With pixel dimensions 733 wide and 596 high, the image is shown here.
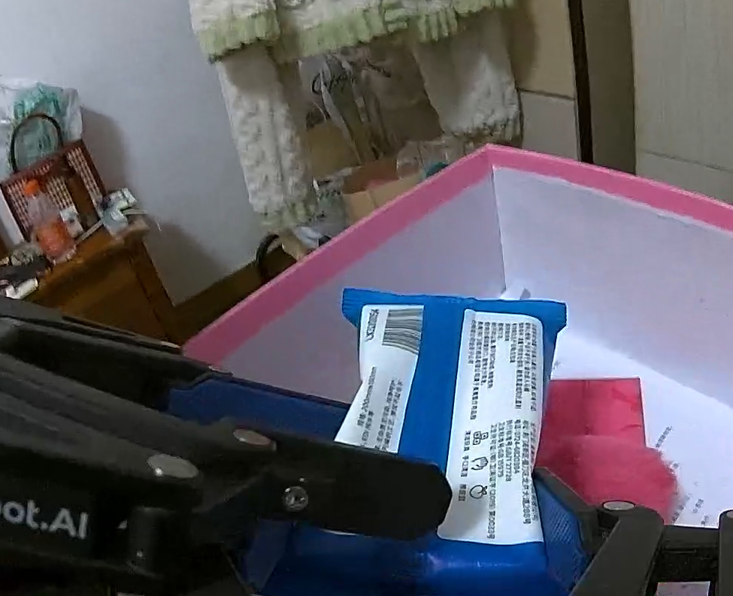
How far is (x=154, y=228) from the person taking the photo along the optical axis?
4.731ft

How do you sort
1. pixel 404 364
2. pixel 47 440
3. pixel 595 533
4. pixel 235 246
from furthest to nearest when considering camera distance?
pixel 235 246, pixel 404 364, pixel 595 533, pixel 47 440

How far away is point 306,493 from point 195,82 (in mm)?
1466

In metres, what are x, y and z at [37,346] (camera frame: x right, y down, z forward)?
(-0.086, 0.010, 0.128)

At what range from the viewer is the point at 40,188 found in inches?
38.69

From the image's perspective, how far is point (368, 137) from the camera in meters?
1.490

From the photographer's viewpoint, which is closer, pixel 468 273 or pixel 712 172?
pixel 468 273

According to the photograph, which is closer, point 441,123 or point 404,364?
point 404,364

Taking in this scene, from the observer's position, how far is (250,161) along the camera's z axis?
95.5cm

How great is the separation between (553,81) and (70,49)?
1.110m

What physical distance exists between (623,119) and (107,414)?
3.628ft

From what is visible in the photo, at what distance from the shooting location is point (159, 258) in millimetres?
1483

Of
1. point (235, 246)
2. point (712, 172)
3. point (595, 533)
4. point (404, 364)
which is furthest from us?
point (235, 246)

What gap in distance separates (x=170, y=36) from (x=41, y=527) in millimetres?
1471

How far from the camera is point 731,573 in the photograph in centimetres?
5.8

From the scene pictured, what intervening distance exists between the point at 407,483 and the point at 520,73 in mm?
1145

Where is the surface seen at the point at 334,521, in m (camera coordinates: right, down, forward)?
(-0.007, 0.045, 0.108)

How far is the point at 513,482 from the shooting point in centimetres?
13.0

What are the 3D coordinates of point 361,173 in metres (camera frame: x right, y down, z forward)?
(-0.013, -0.270, 1.195)

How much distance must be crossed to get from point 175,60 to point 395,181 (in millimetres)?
724

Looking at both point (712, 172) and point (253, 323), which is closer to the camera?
point (253, 323)

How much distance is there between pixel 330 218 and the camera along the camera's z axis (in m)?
1.246

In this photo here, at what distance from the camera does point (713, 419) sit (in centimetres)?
23.6
